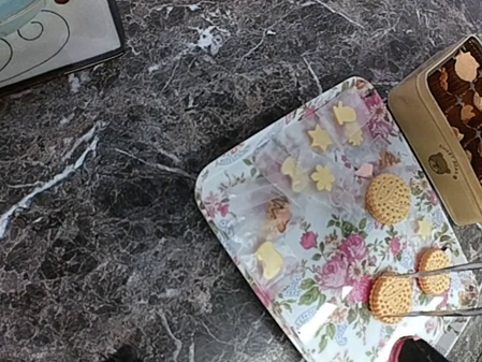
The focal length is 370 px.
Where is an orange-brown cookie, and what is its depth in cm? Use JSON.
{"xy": [433, 259], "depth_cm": 33.9}
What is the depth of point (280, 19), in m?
0.338
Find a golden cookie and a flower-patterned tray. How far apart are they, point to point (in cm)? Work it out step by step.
Golden cookie: at (388, 196), depth ~ 32.5 cm
Flower-patterned tray: at (333, 246), depth ~ 30.2 cm
Offset in the image plane ~ 6.8 cm
Depth offset = 32.5 - 30.2 = 2.3 cm
Distance = sqrt(offset in the image plane**2 + depth offset**2) = sqrt(6.8**2 + 2.3**2) = 7.2 cm
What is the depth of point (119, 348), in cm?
21.7
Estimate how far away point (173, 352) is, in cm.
23.2
